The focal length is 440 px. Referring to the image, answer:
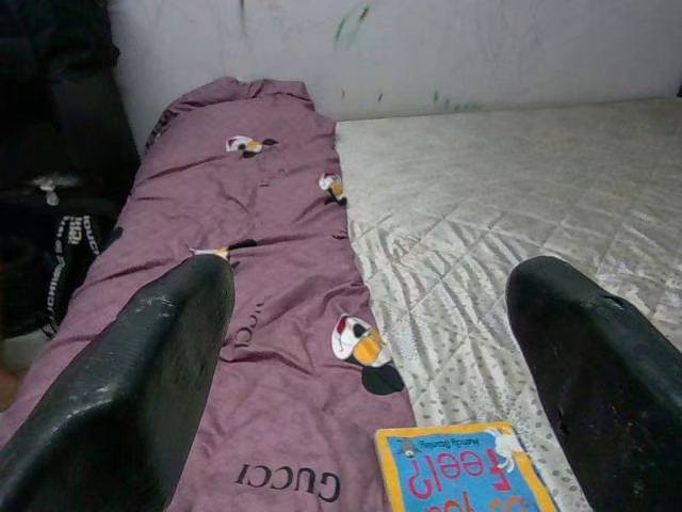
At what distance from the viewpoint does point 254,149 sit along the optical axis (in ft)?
3.65

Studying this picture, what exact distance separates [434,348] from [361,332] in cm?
10.0

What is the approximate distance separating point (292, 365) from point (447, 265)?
0.33 metres

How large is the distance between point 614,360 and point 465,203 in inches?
34.97

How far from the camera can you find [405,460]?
1.412ft

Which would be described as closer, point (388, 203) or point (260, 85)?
point (388, 203)

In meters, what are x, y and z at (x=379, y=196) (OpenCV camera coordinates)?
(0.081, -0.129, 0.955)

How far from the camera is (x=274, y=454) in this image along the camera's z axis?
0.41 meters

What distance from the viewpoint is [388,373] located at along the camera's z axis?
1.737 feet

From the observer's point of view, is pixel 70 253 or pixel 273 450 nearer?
pixel 273 450

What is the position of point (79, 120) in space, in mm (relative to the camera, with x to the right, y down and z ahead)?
(-616, -318, 1020)

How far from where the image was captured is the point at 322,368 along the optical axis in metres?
0.54

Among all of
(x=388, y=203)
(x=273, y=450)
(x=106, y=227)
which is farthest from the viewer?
(x=106, y=227)

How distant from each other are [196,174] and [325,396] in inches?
27.07

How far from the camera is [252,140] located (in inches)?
45.01

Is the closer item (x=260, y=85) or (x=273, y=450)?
(x=273, y=450)

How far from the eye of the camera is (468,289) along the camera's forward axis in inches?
26.84

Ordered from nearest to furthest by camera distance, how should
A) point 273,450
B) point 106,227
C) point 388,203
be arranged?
point 273,450
point 388,203
point 106,227

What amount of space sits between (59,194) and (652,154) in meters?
1.49

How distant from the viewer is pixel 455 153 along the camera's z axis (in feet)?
3.76

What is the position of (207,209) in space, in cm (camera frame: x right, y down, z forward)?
(-27.5, -9.4, 88.5)

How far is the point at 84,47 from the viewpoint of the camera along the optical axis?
36.90 inches

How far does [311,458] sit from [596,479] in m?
0.37
